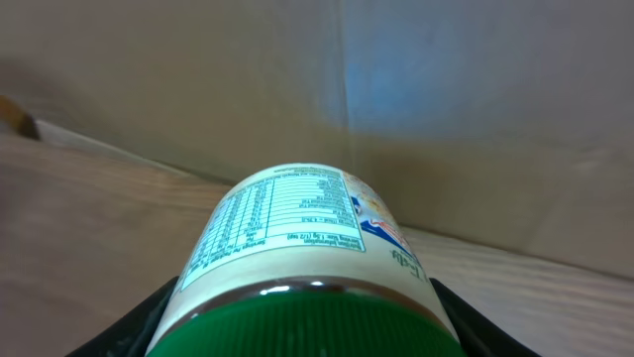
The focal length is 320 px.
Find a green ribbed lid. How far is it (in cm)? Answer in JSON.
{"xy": [291, 323], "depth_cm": 5.5}
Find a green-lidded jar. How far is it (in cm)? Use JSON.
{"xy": [304, 284], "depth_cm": 6.2}
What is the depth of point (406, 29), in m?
0.165
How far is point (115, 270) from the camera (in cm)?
32.5
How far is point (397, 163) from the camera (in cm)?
24.8
